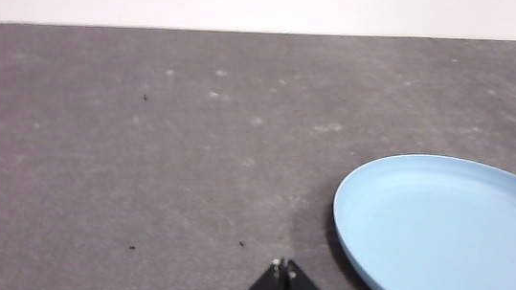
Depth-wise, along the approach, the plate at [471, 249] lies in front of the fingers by 16.7 cm.
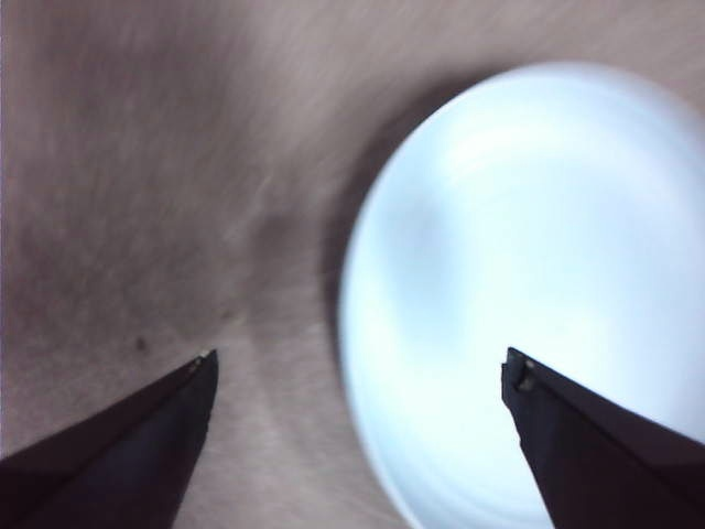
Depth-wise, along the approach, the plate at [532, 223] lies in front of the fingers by 8.8 cm.
